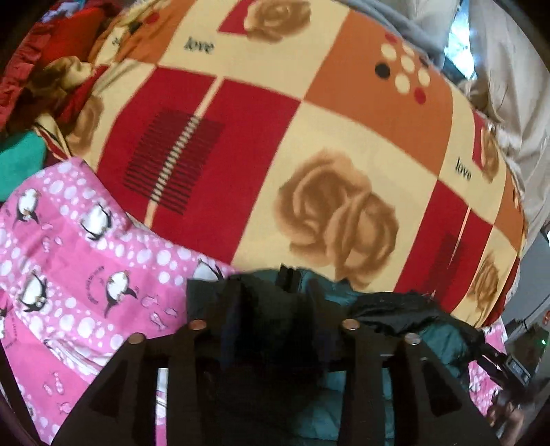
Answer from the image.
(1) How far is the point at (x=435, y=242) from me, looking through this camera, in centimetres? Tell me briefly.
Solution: The point at (x=435, y=242) appears at a camera distance of 29.8cm.
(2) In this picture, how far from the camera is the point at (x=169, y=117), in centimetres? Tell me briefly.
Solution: The point at (x=169, y=117) lies at roughly 24.8cm from the camera.
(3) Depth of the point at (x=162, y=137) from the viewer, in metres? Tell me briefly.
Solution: The point at (x=162, y=137) is at a depth of 0.248m.
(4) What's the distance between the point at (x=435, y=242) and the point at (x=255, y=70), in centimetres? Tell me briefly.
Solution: The real-world distance between the point at (x=435, y=242) and the point at (x=255, y=70) is approximately 40.6cm.
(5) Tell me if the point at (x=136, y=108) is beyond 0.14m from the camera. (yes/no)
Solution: yes
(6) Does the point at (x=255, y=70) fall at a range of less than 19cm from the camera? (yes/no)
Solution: no
